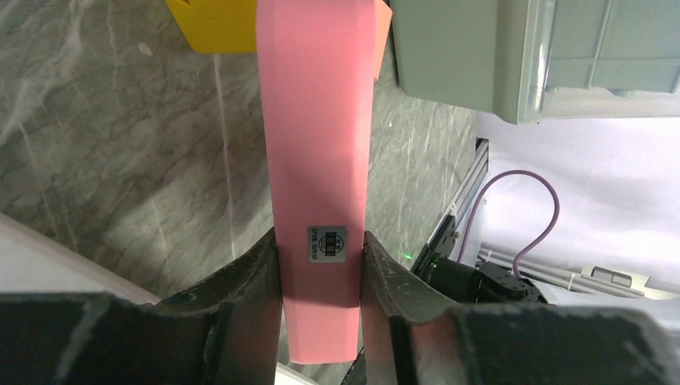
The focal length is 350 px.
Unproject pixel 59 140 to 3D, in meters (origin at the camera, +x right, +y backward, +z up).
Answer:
(-0.102, -0.126, 0.020)

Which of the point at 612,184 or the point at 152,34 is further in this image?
the point at 612,184

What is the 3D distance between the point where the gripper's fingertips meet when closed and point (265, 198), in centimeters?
7.9

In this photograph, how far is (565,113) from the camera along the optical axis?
0.251 m

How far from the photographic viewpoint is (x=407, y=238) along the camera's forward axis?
1.381ft

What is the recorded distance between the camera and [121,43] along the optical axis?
5.30 inches

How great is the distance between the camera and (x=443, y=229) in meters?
0.511

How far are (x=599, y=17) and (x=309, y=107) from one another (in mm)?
221

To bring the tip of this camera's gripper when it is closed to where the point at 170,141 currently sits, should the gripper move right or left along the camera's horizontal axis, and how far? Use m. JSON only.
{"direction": "left", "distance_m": 0.072}

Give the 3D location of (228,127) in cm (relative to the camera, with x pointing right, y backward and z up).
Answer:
(-5.8, -18.3, 3.6)

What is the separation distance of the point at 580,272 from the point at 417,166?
52.9cm

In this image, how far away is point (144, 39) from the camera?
141 millimetres

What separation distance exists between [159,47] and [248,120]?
57 mm

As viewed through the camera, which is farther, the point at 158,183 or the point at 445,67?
the point at 445,67

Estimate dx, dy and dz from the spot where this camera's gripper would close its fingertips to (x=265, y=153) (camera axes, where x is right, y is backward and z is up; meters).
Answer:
(-0.038, -0.058, 0.042)

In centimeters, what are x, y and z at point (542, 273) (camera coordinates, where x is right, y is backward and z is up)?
(42.8, -72.2, -16.6)

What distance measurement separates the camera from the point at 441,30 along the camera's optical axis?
0.253 m

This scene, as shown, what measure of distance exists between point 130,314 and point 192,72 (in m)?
0.146

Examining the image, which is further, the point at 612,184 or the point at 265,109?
the point at 612,184

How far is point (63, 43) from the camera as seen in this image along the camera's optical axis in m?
0.120

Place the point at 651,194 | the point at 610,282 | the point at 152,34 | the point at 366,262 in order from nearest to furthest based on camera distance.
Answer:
1. the point at 366,262
2. the point at 152,34
3. the point at 651,194
4. the point at 610,282

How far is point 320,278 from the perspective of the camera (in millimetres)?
125

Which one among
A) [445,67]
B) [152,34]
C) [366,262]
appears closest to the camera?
[366,262]

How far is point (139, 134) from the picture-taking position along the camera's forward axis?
5.80 inches

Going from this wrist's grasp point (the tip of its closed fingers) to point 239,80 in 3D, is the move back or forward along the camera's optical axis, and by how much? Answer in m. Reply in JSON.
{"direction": "forward", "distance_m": 0.032}

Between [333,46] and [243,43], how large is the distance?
68 mm

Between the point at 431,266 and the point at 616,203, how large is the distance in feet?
1.163
